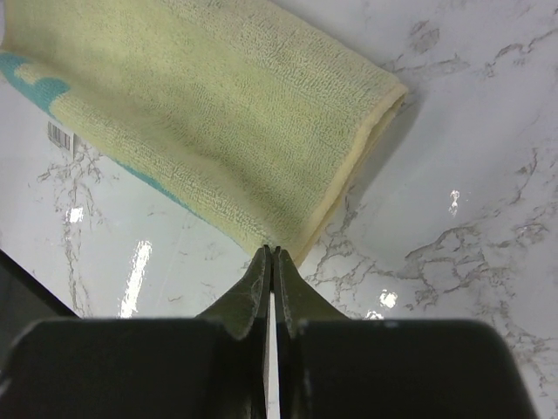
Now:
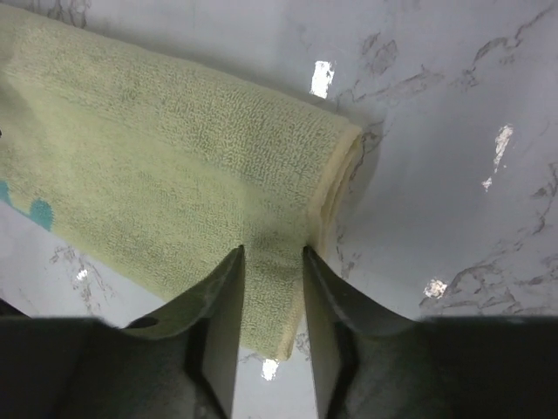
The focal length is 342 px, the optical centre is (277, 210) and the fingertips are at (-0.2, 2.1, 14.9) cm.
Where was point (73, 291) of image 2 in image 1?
[54, 214]
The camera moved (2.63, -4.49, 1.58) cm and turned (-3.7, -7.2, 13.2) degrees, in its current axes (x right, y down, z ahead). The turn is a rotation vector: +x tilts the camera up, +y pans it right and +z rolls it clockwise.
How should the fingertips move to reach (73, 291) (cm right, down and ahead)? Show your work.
Same point in image 1: (54, 214)
Lens distortion: small
With the camera's turn undone = (54, 214) rotated by (3.7, 7.2, -13.2) degrees = (115, 235)
Shift in y = 235 - 291 = -56 px
Pixels from centre = 235 - 210 = 25 px
Depth = (focal length * move down - pixels from centre * move ahead) / shift = (342 * (-4.49) - 25 * 1.58) / (-56) = (-1535.58 - 39.5) / (-56) = -1575.08 / (-56) = 28.1 cm
Right of the camera ~ -16.9 cm
Down from the camera ~ 6.8 cm
Offset = (right, down, depth) - fingertips = (-16.9, 6.8, 28.1) - (-0.2, 2.1, 14.9) = (-16.7, 4.7, 13.2) cm
Between the fingers? no
